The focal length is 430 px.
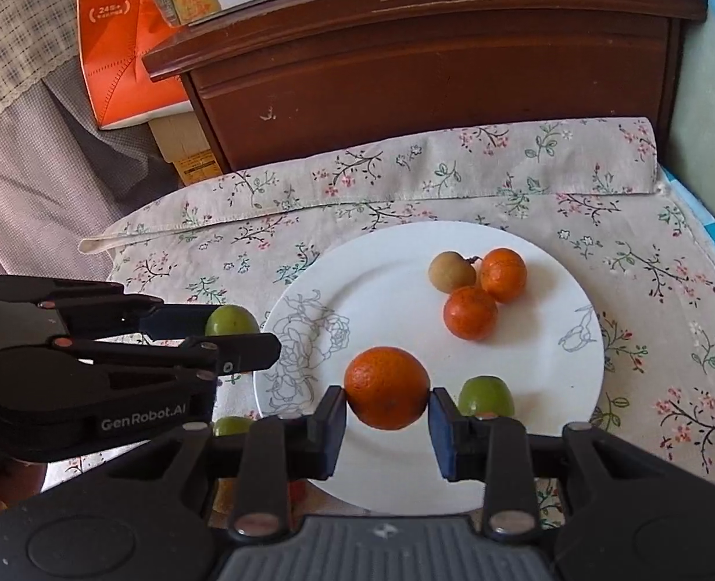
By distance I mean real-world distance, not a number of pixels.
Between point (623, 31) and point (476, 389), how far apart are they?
0.320 meters

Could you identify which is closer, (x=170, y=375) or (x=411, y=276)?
(x=170, y=375)

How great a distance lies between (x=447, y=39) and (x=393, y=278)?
0.198 m

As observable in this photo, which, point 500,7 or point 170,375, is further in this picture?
point 500,7

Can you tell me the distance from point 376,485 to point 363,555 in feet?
0.515

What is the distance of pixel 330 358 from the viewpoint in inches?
10.37

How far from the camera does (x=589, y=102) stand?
0.323 meters

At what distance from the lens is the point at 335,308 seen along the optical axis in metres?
0.289

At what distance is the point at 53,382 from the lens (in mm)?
107

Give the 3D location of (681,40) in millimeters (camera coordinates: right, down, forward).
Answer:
(295, -235, 265)

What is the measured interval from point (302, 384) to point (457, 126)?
25.8cm

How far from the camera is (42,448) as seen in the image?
0.096 metres

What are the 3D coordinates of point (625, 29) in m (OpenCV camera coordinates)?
(0.221, -0.223, 0.263)

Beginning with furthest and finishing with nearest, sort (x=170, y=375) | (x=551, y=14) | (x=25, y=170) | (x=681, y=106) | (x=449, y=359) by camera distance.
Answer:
(x=25, y=170) → (x=681, y=106) → (x=551, y=14) → (x=449, y=359) → (x=170, y=375)

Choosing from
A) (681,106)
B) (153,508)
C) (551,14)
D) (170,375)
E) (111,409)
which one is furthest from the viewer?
(681,106)

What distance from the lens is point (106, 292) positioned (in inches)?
7.83

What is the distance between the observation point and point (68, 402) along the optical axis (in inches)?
4.00

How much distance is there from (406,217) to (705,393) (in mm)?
256

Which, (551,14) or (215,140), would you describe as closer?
(551,14)

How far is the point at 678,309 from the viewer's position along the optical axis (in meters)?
0.234

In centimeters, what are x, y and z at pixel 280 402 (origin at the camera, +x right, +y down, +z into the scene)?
(-4.4, 6.3, 23.8)

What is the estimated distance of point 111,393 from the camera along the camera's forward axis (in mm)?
115

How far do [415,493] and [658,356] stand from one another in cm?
16.9
